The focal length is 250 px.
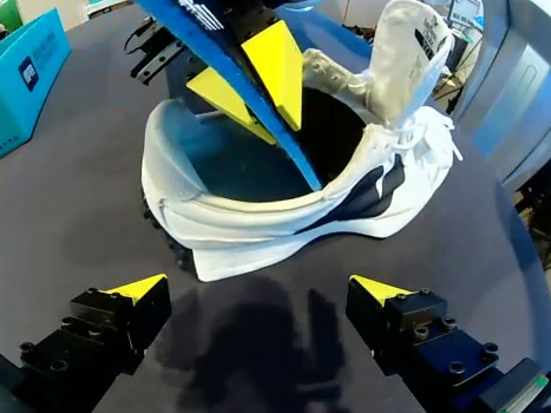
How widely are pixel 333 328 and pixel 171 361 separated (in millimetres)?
123

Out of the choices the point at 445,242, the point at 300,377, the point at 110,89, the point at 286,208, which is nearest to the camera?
the point at 286,208

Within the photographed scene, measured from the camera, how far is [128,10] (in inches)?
19.94

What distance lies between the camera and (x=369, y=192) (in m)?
0.159

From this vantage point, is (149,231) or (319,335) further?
(149,231)

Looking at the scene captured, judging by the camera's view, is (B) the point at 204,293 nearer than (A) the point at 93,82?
Yes

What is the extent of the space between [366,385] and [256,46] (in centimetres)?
23.0

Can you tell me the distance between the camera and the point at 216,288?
0.589ft

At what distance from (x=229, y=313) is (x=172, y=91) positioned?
0.915 feet

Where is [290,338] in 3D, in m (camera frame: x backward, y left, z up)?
(-0.167, -0.012, -0.098)

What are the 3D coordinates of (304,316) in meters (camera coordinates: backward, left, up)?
(-0.175, -0.023, -0.084)

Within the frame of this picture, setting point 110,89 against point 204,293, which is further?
point 110,89

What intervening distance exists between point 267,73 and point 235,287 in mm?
150

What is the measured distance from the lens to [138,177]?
0.219 m

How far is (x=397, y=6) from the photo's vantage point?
106 mm

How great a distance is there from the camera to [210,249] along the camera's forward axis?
0.526 feet

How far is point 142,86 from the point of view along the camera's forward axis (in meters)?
0.292

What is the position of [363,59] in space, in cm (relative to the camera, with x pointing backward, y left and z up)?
(-36.7, -16.2, 25.5)

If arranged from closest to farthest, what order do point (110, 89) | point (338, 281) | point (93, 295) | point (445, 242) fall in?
point (93, 295) → point (338, 281) → point (445, 242) → point (110, 89)

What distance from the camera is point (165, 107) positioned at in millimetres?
106

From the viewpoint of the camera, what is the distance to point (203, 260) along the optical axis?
6.64 inches

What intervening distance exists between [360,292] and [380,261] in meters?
0.122

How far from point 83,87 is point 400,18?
0.450 metres
